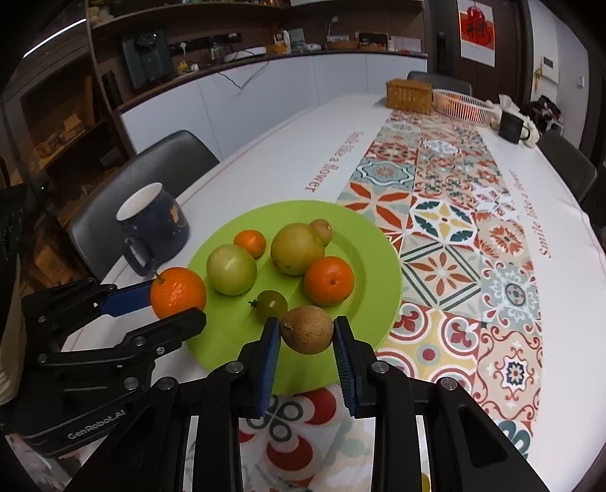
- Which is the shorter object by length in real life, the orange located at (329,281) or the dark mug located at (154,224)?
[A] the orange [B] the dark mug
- A
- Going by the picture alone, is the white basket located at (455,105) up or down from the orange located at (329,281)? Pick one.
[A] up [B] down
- A
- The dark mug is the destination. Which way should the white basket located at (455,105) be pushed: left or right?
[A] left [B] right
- A
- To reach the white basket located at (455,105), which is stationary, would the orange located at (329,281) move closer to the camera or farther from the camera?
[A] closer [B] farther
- B
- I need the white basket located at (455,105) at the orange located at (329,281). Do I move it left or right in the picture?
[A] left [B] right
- A
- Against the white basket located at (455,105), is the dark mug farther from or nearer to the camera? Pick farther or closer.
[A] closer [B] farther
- A
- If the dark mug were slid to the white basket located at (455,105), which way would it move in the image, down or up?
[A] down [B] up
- B
